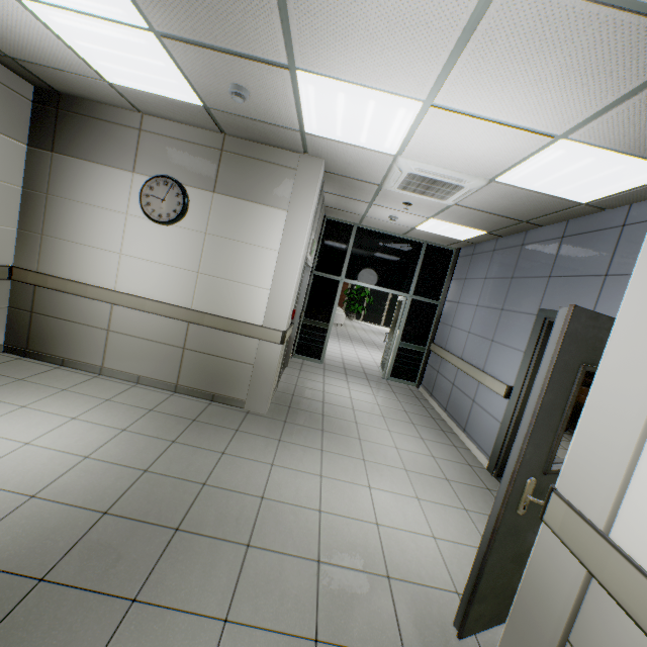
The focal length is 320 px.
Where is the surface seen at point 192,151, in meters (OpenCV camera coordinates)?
(-1.58, -2.08, 3.90)

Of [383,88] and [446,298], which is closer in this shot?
[383,88]

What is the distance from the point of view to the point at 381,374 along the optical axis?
7.85 metres

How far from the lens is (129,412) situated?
3.53 metres

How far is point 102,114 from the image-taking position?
386 cm

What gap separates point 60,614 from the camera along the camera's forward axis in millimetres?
1590

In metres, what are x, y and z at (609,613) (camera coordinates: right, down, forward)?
(1.14, 1.16, 1.29)

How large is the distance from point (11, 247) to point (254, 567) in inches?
184

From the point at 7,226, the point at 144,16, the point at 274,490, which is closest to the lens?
the point at 144,16

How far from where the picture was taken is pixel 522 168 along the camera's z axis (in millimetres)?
2926

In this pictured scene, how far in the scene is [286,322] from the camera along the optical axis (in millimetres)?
4133

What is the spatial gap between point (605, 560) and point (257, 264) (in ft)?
12.4

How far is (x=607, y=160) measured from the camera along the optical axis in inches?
97.7

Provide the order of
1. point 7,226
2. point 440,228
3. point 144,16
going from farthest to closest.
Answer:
point 440,228 > point 7,226 > point 144,16

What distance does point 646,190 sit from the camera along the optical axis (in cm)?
278

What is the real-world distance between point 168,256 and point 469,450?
4950 millimetres

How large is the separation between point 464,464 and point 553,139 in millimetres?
3718

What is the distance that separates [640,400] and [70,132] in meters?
5.68

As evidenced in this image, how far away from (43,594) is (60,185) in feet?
13.9

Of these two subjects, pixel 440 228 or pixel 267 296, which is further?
pixel 440 228

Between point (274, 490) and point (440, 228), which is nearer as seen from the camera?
point (274, 490)

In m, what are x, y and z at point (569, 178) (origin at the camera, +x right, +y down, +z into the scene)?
(2.20, -1.30, 2.90)

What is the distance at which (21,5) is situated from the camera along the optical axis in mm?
2352
